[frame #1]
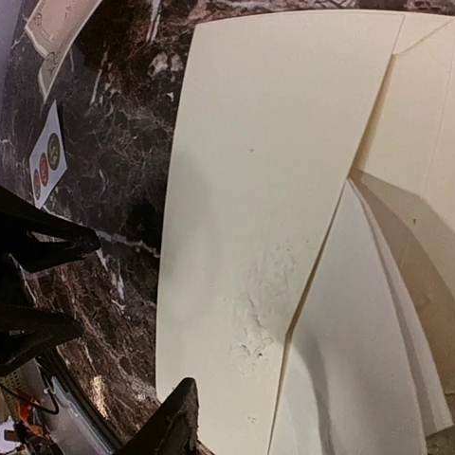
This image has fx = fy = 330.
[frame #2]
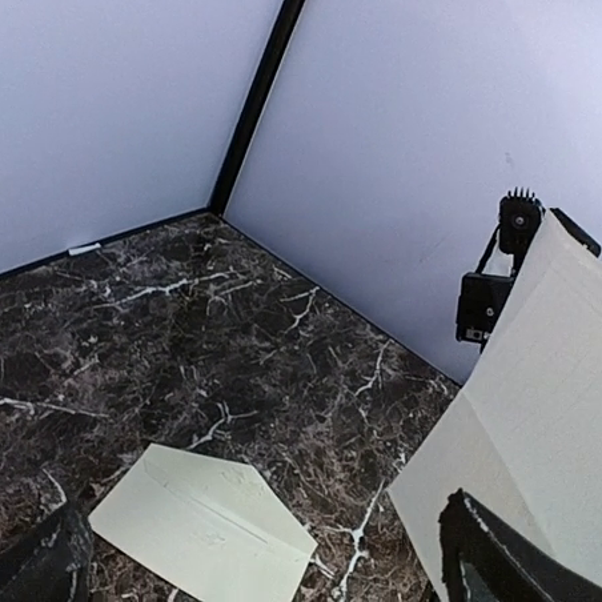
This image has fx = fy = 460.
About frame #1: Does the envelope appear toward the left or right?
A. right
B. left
A.
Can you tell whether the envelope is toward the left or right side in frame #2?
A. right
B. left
B.
